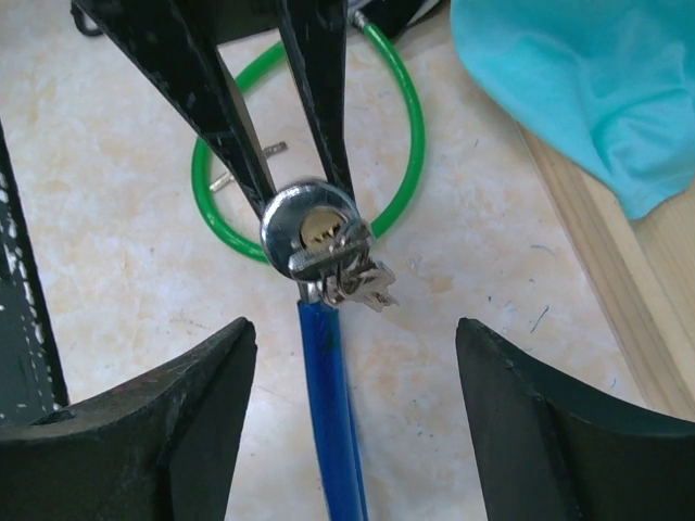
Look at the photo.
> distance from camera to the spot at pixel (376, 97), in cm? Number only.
40.6
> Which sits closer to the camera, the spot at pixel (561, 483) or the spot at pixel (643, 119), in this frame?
spot at pixel (561, 483)
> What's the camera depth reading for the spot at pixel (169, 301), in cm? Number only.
35.9
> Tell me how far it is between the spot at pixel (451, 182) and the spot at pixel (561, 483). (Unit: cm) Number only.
32.4
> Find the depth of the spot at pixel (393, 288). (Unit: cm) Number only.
35.2
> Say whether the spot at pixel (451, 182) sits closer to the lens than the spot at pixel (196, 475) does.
No
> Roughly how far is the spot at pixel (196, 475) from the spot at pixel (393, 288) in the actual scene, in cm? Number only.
26.5
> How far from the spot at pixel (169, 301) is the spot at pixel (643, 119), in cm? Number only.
37.4
